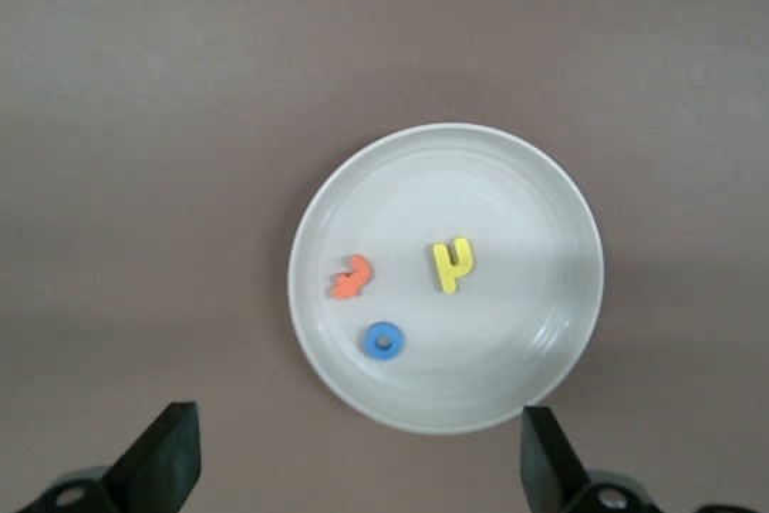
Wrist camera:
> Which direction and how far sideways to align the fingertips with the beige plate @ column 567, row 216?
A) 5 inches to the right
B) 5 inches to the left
A
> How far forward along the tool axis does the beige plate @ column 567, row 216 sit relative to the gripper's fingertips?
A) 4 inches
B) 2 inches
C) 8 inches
C
